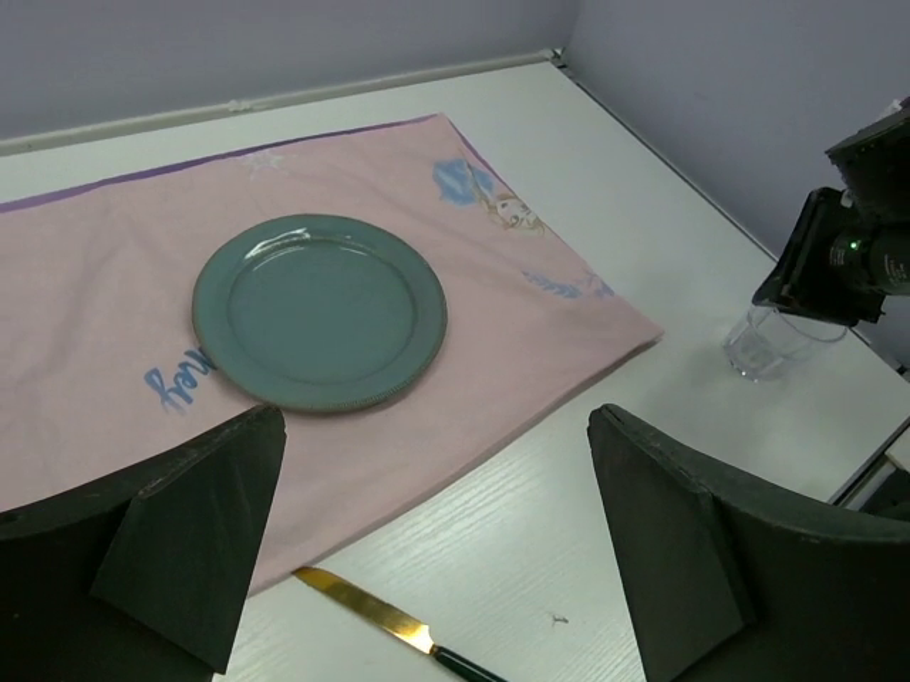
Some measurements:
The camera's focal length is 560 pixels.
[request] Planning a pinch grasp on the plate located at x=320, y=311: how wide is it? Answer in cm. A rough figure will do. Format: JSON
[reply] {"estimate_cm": 22}
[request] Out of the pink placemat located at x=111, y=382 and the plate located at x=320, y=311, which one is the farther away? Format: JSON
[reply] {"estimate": "plate"}
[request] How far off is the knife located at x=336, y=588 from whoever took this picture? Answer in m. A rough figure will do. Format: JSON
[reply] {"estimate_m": 0.38}
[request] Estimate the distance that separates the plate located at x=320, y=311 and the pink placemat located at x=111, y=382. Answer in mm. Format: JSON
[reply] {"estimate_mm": 173}
